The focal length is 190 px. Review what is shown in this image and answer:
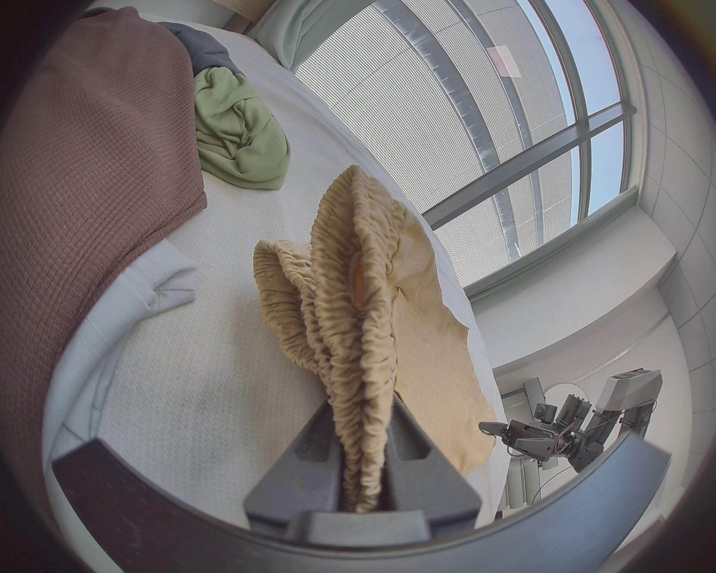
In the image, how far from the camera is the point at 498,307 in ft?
5.68

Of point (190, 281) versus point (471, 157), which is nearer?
point (190, 281)

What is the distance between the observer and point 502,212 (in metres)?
1.28

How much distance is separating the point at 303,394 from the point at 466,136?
1508 millimetres

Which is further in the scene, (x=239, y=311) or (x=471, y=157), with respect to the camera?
(x=471, y=157)

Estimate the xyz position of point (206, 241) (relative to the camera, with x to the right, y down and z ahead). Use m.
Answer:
(-0.083, -0.025, 0.087)

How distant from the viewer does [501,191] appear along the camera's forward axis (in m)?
1.15

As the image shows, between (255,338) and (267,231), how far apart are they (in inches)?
3.01

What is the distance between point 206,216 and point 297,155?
170 mm

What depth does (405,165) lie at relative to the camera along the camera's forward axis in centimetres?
110.2

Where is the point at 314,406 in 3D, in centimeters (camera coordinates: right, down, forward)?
(-2.5, 6.7, 9.7)

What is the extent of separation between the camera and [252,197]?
12.7cm

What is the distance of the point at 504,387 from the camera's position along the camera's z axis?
1775 millimetres

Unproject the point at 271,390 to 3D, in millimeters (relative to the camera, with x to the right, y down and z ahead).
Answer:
(-43, 51, 83)

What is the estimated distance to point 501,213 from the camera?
1.28 metres

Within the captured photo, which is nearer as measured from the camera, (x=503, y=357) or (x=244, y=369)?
(x=244, y=369)

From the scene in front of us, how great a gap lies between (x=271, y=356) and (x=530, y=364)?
8.905 feet

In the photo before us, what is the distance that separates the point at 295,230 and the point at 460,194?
1.51 meters

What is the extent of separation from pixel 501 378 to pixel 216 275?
8.981 ft

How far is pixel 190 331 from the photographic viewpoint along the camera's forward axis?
6.6 centimetres

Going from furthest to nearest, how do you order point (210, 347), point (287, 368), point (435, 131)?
1. point (435, 131)
2. point (287, 368)
3. point (210, 347)

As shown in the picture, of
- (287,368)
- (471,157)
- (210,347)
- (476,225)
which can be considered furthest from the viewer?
(476,225)

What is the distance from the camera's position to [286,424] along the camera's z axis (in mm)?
79
